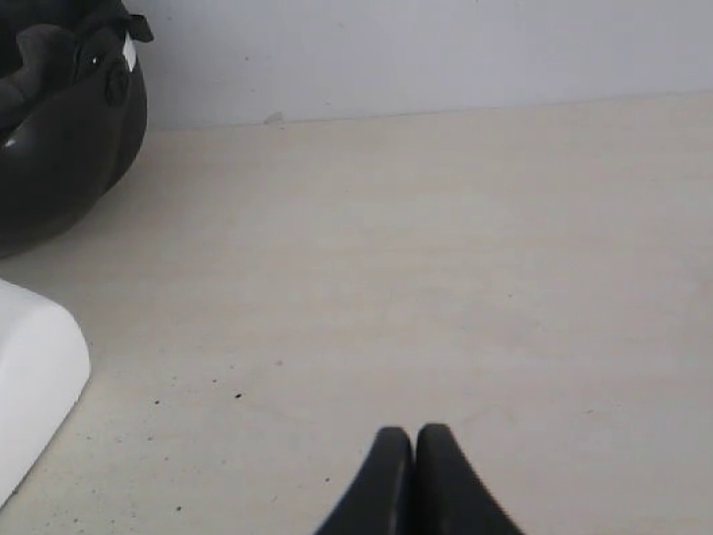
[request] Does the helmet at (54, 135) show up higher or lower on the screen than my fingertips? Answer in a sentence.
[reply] In the picture, the helmet at (54, 135) appears higher than the fingertips.
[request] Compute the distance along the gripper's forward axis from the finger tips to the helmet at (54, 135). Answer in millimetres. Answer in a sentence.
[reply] The approach depth from the fingertips to the helmet at (54, 135) is about 342 millimetres.
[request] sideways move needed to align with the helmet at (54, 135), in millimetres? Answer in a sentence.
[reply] I need to move sideways to line up with the helmet at (54, 135), and the move is 228 millimetres left.
